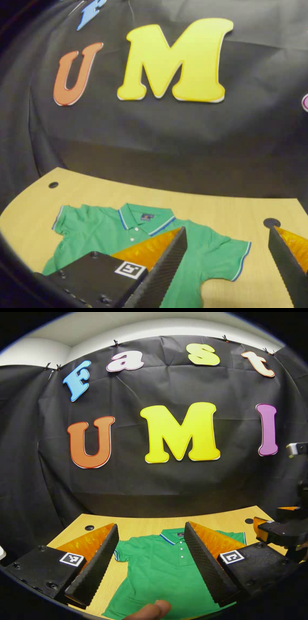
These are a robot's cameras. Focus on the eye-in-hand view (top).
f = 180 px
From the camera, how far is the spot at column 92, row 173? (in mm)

Roughly 759 mm

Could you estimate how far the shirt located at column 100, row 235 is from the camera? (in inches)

Roughly 16.6 in

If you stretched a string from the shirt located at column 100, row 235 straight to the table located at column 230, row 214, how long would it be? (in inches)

Roughly 16.1 in

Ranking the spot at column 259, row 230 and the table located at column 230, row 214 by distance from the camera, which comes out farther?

The table located at column 230, row 214

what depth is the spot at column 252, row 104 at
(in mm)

Roughly 384 mm

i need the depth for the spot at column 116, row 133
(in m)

Roughly 0.605 m

